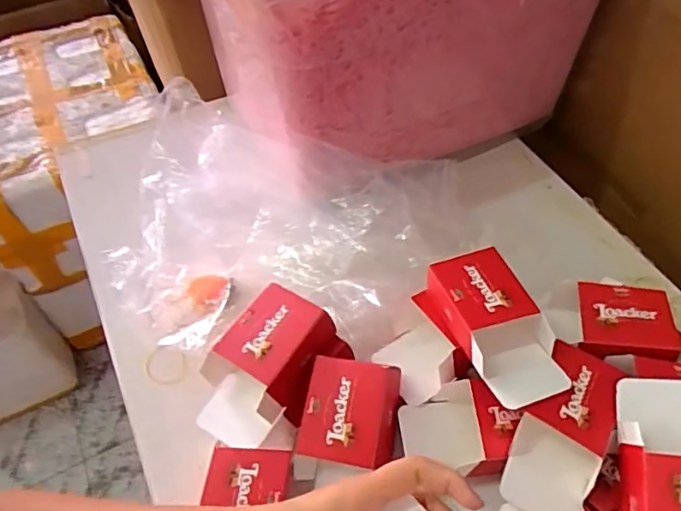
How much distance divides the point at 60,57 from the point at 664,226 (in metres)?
1.300

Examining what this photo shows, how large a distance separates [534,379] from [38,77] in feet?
4.093

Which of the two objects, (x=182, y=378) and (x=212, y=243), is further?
(x=212, y=243)

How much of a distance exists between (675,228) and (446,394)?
0.522 meters

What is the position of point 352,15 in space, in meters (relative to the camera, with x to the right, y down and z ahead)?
(0.013, -0.253, 0.591)

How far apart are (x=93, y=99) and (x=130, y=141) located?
1.408 ft

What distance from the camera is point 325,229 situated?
2.502 feet

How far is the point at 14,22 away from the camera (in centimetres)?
135.2

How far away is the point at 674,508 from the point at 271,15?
23.56 inches

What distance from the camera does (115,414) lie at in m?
1.408

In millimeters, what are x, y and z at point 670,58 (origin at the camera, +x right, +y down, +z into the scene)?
(468, -279, 766)

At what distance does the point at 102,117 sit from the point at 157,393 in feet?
2.400

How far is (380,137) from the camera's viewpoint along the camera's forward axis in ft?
2.480

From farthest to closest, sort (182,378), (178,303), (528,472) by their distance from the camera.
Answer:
(178,303) → (182,378) → (528,472)

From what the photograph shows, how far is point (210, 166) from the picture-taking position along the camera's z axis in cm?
79.4

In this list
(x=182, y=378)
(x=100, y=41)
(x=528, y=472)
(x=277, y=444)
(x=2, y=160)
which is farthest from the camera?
(x=100, y=41)

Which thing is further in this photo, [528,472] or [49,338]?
[49,338]

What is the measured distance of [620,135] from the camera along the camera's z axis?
903 mm

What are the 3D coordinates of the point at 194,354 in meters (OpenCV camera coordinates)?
(-0.174, 0.119, 0.689)

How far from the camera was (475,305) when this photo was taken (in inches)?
21.58

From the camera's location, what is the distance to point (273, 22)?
59.7 cm

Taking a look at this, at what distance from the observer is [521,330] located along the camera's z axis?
1.784 feet

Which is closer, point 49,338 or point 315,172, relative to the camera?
point 315,172
